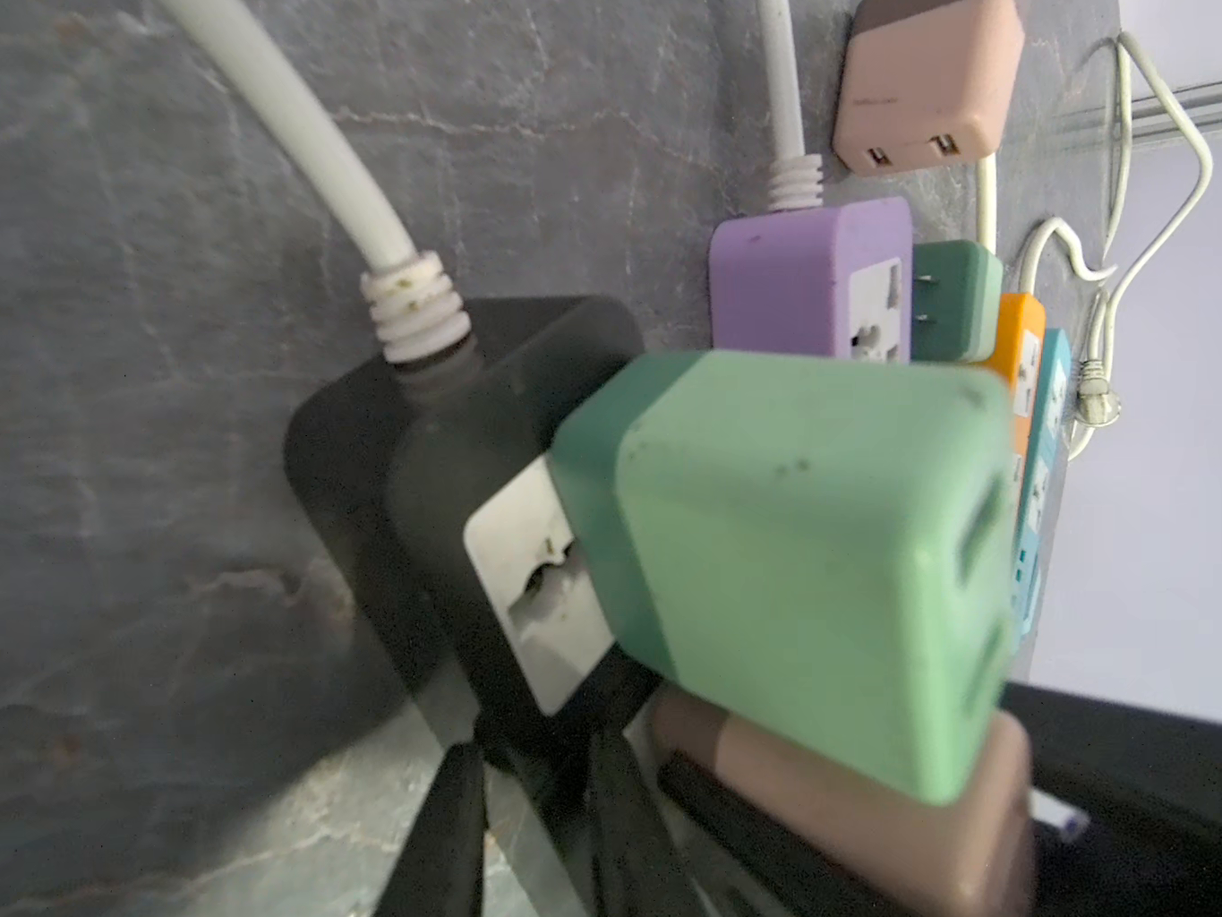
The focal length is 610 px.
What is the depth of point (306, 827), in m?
0.099
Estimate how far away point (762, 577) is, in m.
0.062
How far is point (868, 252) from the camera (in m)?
0.144
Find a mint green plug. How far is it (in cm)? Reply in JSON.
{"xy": [789, 494], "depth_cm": 5.7}
